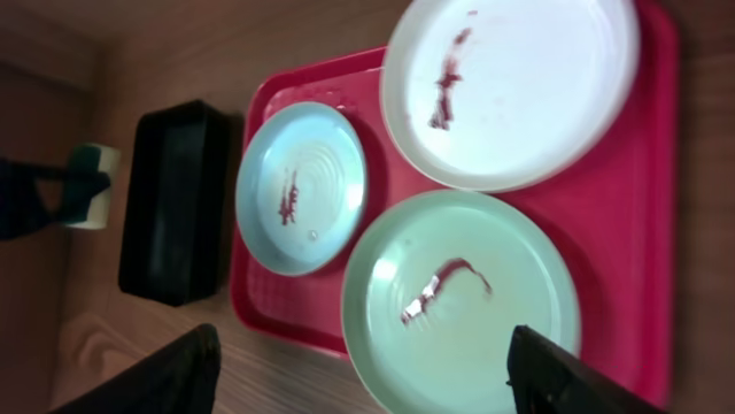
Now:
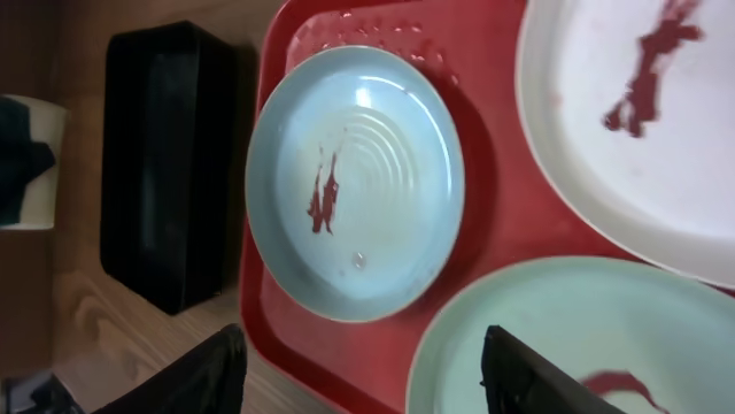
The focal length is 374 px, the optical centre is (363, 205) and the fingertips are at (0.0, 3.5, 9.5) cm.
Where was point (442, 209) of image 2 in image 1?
[357, 189]
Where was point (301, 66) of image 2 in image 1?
[271, 119]
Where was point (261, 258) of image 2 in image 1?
[248, 249]
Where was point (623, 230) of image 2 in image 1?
[445, 176]
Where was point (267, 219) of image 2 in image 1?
[251, 222]
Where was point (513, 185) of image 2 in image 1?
[396, 169]
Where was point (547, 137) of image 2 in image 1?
[404, 137]
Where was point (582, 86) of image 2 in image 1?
[418, 108]
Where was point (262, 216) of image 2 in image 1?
[248, 221]
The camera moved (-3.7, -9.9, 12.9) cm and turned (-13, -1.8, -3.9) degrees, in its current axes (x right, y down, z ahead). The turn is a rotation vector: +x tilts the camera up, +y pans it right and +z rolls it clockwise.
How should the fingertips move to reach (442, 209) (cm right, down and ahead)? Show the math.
Match in image 1: (357, 189)
Lens distortion: small
Without the rotation = (357, 189) rotated by (13, 1.8, 3.9) degrees = (373, 102)
Shift in y = 102 - 209 = -107 px
Pixels from centre = 102 - 205 = -103 px
Depth = (focal length × move down - pixels from centre × move ahead) / shift = (374 × (-9.9) - (-103) × 12.9) / (-107) = (-3702.6 - (-1328.7)) / (-107) = -2373.9 / (-107) = 22.2 cm
Right of the camera = (x - centre x) × depth / focal length = (442 - 363) × 22.2 / 374 = 4.7 cm
Down from the camera = (y - centre y) × depth / focal length = (209 - 205) × 22.2 / 374 = 0.2 cm
From the fingertips = (right, down, depth) - fingertips = (4.7, 0.2, 22.2) - (0.0, 3.5, 9.5) = (4.7, -3.3, 12.7) cm
Between the fingers? no
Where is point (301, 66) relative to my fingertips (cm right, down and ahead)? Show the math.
Match in image 1: (271, 119)
Lens distortion: small
Without the rotation = (271, 119) rotated by (13, 1.8, 3.9) degrees = (286, 18)
Shift in y = 18 - 66 = -48 px
Pixels from centre = 18 - 205 = -187 px
Depth = (focal length × move down - pixels from centre × move ahead) / shift = (374 × (-9.9) - (-187) × 12.9) / (-48) = (-3702.6 - (-2412.3)) / (-48) = -1290.3 / (-48) = 26.9 cm
Right of the camera = (x - centre x) × depth / focal length = (301 - 363) × 26.9 / 374 = -4.5 cm
Down from the camera = (y - centre y) × depth / focal length = (66 - 205) × 26.9 / 374 = -10.0 cm
From the fingertips = (right, down, depth) - fingertips = (-4.5, -10.0, 26.9) - (0.0, 3.5, 9.5) = (-4.5, -13.5, 17.4) cm
Between the fingers? no
